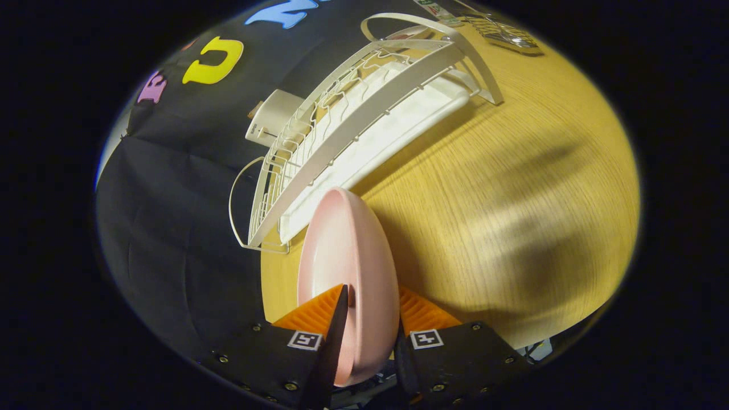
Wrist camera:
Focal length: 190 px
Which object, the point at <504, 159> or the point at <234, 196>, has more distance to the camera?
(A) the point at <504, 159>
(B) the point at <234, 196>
(B) the point at <234, 196>
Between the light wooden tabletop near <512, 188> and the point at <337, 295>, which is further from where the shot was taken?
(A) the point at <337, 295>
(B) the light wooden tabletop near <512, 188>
(A) the point at <337, 295>
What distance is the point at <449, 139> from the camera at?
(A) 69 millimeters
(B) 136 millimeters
(B) 136 millimeters
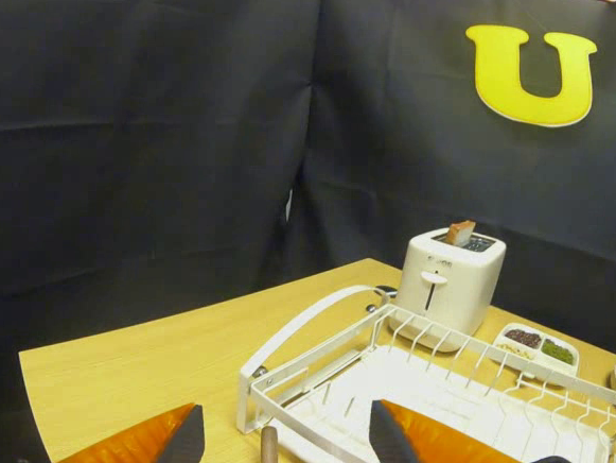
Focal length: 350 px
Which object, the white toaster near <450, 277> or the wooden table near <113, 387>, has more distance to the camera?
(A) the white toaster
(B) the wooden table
(A) the white toaster
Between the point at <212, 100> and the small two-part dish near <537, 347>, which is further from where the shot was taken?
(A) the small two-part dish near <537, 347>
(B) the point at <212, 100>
(B) the point at <212, 100>
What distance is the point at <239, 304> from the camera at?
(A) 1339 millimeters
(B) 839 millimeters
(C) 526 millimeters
(C) 526 millimeters
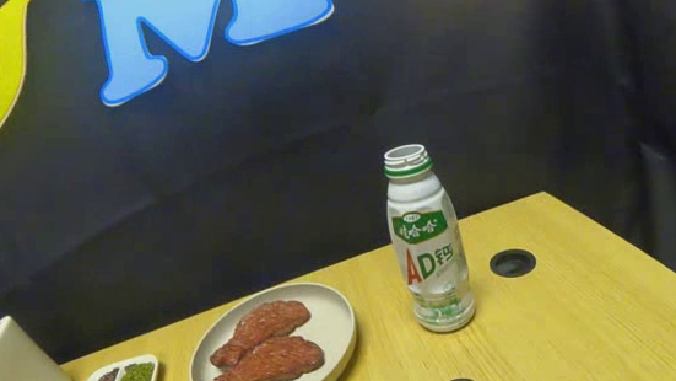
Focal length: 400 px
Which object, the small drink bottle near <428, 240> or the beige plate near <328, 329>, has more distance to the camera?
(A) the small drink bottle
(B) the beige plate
(B) the beige plate
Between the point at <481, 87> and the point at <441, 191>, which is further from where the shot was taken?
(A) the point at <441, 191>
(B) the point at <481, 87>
(B) the point at <481, 87>
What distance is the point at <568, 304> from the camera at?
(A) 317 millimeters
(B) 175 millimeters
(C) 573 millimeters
(A) 317 millimeters
